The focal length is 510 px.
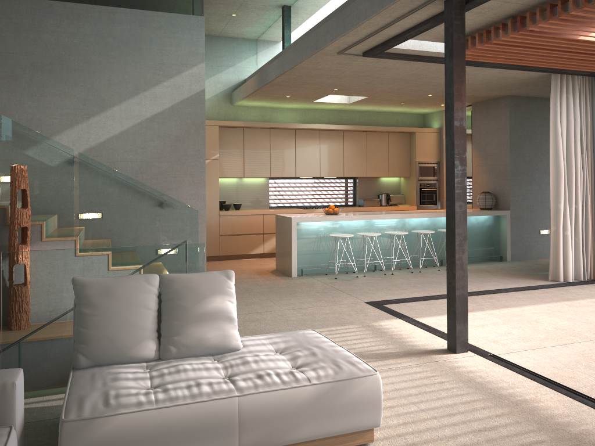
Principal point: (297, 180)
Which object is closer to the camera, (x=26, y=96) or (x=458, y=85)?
(x=458, y=85)

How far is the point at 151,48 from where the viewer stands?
7028mm

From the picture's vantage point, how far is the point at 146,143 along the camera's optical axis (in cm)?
699

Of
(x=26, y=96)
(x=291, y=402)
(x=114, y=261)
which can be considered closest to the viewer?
(x=291, y=402)

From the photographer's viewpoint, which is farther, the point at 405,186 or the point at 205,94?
the point at 405,186

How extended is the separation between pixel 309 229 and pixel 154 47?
3.49 meters

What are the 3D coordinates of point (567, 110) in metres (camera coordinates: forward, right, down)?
(7.32, 3.85, -1.00)

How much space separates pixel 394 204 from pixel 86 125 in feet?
22.0

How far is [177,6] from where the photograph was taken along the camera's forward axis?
7166mm

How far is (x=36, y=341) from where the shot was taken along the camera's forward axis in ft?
11.2

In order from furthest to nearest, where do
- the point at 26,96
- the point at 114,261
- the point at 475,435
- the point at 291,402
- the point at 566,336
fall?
the point at 26,96 → the point at 566,336 → the point at 114,261 → the point at 475,435 → the point at 291,402

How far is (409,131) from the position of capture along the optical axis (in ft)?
35.4

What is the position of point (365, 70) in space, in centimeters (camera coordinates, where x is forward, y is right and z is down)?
(703, 93, -150)

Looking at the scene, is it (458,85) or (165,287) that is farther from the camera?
(458,85)

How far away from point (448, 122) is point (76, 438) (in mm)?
3442

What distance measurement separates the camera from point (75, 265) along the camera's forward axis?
11.5 ft

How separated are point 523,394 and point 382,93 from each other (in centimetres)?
616

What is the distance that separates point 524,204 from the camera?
9241 millimetres

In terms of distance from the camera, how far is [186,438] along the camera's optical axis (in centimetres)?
239

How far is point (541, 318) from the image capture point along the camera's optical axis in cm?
537

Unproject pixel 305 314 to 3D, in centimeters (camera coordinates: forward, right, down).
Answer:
(553, 9, 145)

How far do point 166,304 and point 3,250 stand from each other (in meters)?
3.00

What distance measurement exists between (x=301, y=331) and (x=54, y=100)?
4852 mm
